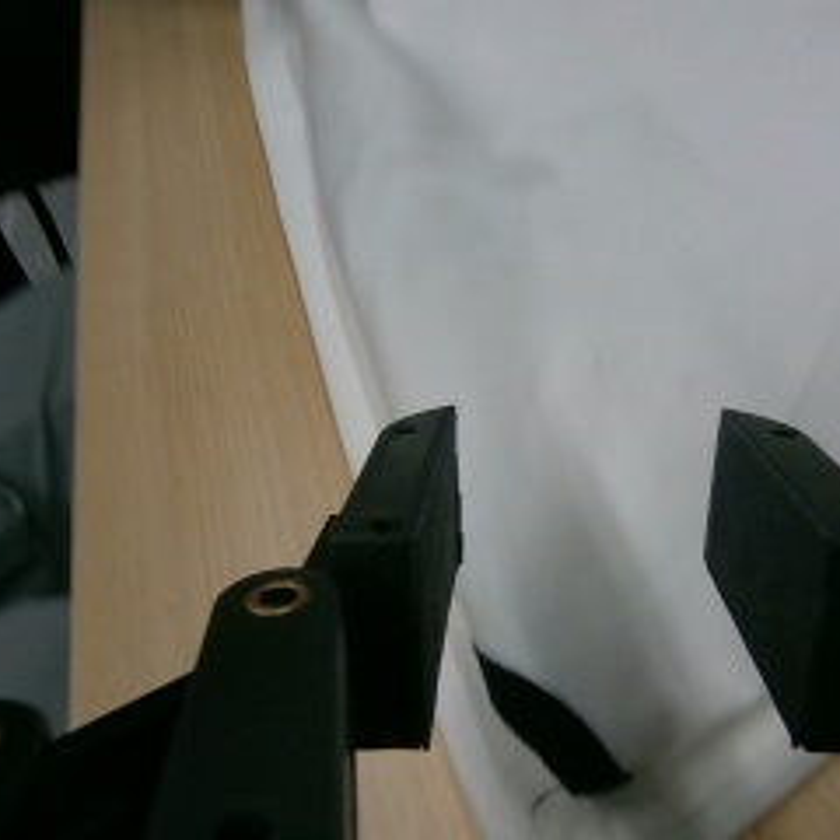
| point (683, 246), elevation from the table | 0.00 meters. |
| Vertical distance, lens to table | 0.15 meters. |
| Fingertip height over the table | 0.05 meters. |
